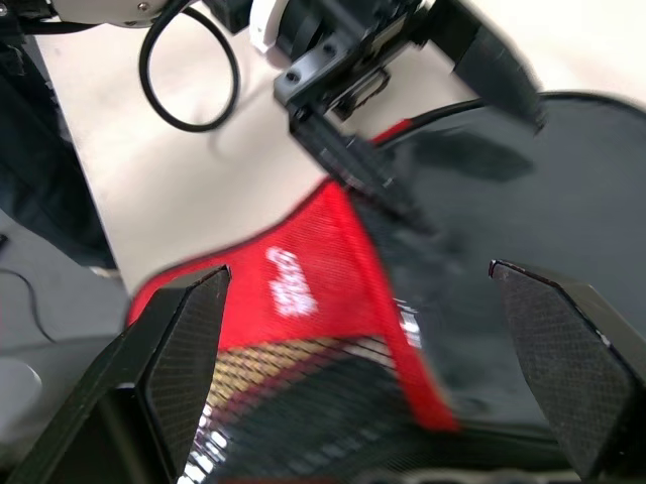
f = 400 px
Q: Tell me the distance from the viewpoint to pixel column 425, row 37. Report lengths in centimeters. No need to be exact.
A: 19
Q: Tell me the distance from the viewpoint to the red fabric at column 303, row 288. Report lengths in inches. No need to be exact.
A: 7
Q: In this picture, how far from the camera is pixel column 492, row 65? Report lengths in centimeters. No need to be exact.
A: 17
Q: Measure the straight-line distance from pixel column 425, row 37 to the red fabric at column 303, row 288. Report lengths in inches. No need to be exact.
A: 5
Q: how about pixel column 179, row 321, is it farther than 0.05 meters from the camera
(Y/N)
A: Y
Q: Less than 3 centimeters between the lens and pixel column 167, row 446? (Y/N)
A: N
